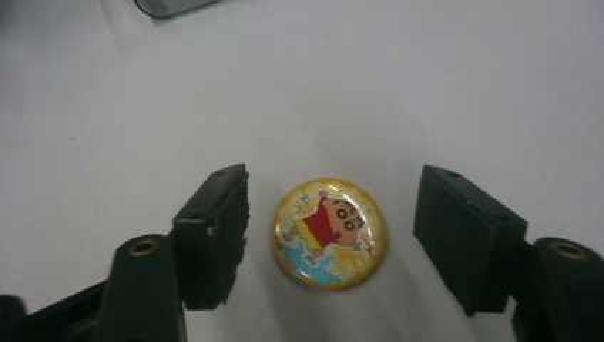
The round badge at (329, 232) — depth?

Looks like 0.119 meters.

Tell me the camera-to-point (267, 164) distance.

It's roughly 0.142 meters from the lens.

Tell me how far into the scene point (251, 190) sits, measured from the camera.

Looks like 0.136 meters.

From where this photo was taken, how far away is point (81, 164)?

0.144 meters from the camera.

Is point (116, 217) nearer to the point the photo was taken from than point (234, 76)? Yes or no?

Yes.

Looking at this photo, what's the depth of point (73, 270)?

I'd estimate 0.119 meters.

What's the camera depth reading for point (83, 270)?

0.119 meters or so.

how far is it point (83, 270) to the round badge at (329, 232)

roughly 0.096 meters

